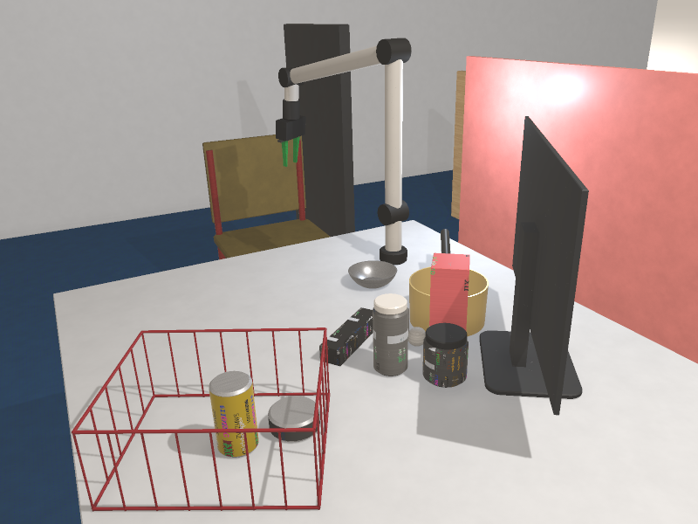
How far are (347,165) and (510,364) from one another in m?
1.708

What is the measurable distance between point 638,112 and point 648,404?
69.3cm

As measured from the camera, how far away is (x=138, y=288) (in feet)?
5.014

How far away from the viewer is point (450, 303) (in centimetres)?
113.2

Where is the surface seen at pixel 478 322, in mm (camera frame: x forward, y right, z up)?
(1262, 275, -128)

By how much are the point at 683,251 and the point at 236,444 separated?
1.054 meters

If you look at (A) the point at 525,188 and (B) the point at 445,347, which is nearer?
(B) the point at 445,347

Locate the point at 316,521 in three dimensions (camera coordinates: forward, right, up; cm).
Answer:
(81.4, -4.5, -35.5)

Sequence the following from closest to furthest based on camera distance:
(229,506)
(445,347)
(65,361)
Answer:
(229,506) → (445,347) → (65,361)

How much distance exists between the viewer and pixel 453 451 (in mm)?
933

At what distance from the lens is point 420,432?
97.8 centimetres

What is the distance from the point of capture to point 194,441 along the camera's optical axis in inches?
38.36

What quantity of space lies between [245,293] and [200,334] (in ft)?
0.706

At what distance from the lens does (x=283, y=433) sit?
957 millimetres

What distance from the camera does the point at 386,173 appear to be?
5.053ft

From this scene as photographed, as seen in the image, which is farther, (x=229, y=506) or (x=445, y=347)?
(x=445, y=347)

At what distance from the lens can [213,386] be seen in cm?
90.4
